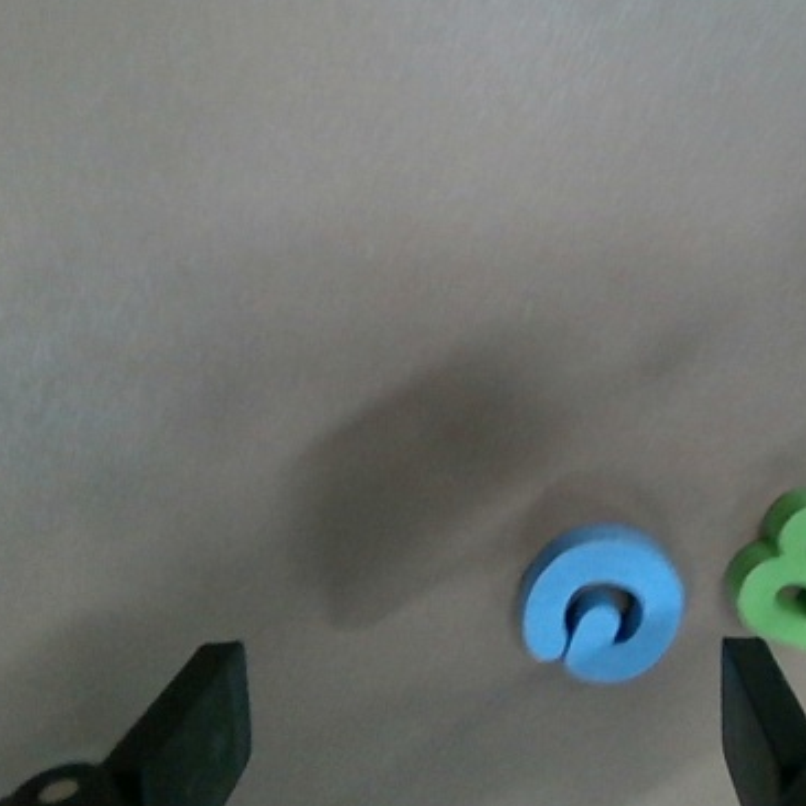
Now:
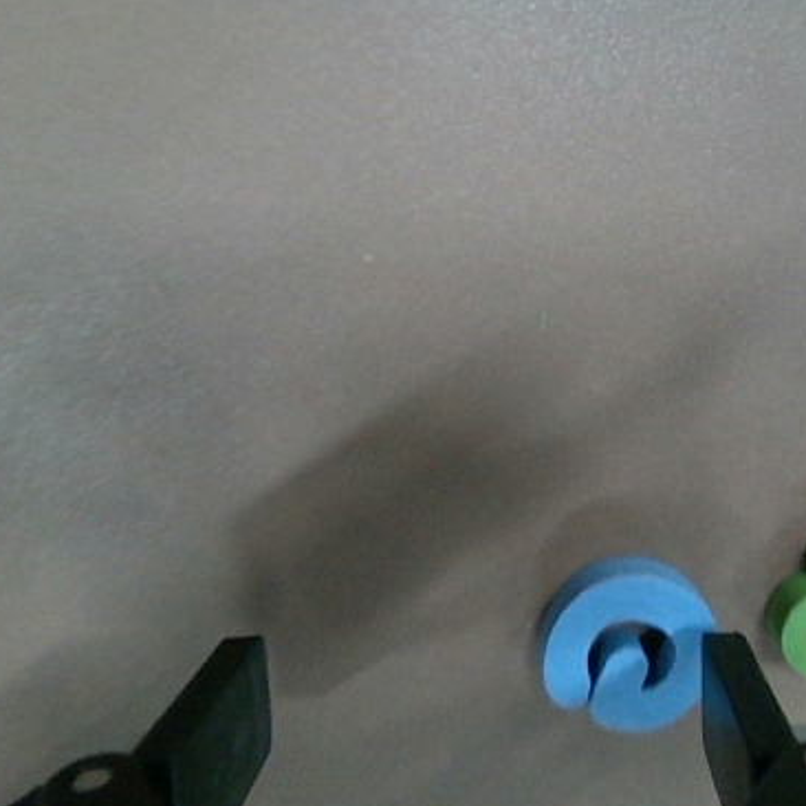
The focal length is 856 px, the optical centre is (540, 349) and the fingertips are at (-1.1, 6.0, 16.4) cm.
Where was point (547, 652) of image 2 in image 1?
[527, 610]
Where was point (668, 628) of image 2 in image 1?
[638, 589]
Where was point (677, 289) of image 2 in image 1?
[648, 283]
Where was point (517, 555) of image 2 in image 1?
[501, 523]
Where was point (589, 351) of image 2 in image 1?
[568, 338]
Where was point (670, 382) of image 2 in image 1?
[641, 367]
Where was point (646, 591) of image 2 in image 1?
[618, 555]
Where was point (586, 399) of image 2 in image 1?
[566, 382]
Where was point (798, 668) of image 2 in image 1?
[753, 627]
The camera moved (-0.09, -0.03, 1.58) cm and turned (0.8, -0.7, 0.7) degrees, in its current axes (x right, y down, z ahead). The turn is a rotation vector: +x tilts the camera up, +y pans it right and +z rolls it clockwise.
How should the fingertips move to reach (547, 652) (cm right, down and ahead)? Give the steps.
Match in image 1: (527, 610)
Lens distortion: small
Corrected for the turn = (527, 610) rotated by (-0.8, 0.7, -0.7) degrees = (541, 623)
Shift in y = 623 - 652 = -29 px
Pixels from centre = 623 - 349 = 274 px
Depth = (focal length × move down - pixels from centre × move ahead) / shift = (856 × (-0.03) - 274 × 1.58) / (-29) = (-25.68 - 432.92) / (-29) = -458.6 / (-29) = 15.8 cm
Right of the camera = (x - centre x) × depth / focal length = (547 - 540) × 15.8 / 856 = 0.1 cm
Down from the camera = (y - centre y) × depth / focal length = (652 - 349) × 15.8 / 856 = 5.6 cm
From the fingertips = (right, down, depth) - fingertips = (0.1, 5.6, 15.8) - (-1.1, 6.0, 16.4) = (1.2, -0.4, -0.6) cm
Between the fingers? yes
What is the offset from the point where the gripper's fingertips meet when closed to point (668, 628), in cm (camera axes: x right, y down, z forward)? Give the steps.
Match in image 1: (638, 589)
Lens distortion: small
Corrected for the turn = (638, 589) rotated by (-0.8, 0.7, -0.7) degrees = (652, 601)
Shift in y = 601 - 628 = -27 px
Pixels from centre = 601 - 349 = 252 px
Depth = (focal length × move down - pixels from centre × move ahead) / shift = (856 × (-0.03) - 252 × 1.58) / (-27) = (-25.68 - 398.16) / (-27) = -423.84 / (-27) = 15.7 cm
Right of the camera = (x - centre x) × depth / focal length = (668 - 540) × 15.7 / 856 = 2.3 cm
Down from the camera = (y - centre y) × depth / focal length = (628 - 349) × 15.7 / 856 = 5.1 cm
From the fingertips = (right, down, depth) - fingertips = (2.3, 5.1, 15.7) - (-1.1, 6.0, 16.4) = (3.4, -0.9, -0.7) cm
Between the fingers? maybe
